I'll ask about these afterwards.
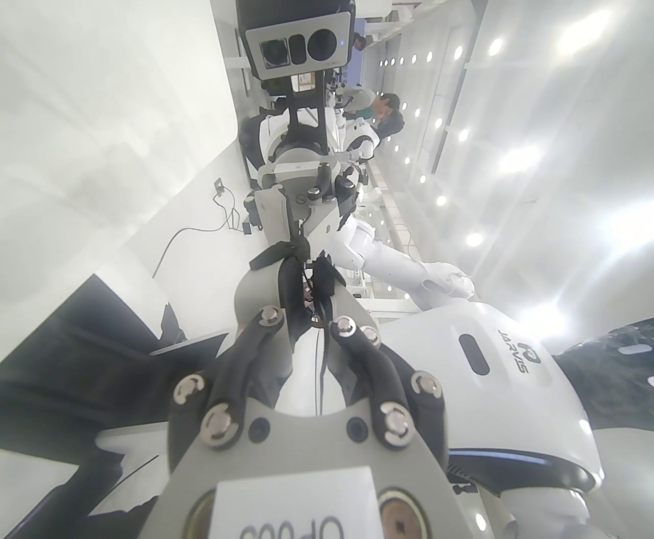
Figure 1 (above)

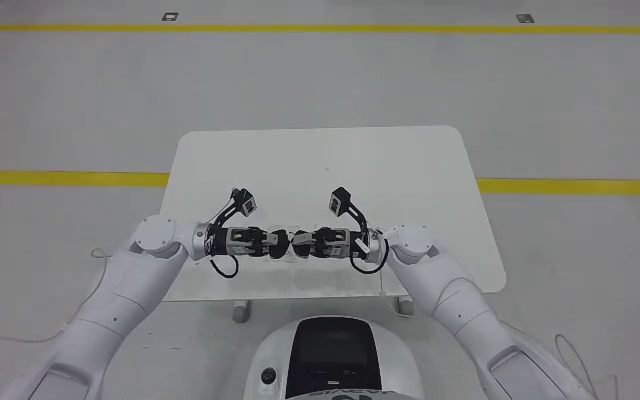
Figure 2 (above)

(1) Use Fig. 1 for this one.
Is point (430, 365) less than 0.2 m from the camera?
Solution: No
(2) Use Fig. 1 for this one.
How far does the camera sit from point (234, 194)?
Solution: Approx. 2.14 m
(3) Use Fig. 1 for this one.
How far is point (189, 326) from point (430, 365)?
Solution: Approx. 1.51 m
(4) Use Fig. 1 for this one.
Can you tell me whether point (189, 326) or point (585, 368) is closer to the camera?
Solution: Point (585, 368)
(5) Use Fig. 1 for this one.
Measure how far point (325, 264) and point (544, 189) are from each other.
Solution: Approx. 4.84 m
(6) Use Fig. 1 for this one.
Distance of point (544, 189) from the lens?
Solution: Approx. 3.37 m
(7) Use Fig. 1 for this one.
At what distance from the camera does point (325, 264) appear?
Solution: Approx. 0.13 m
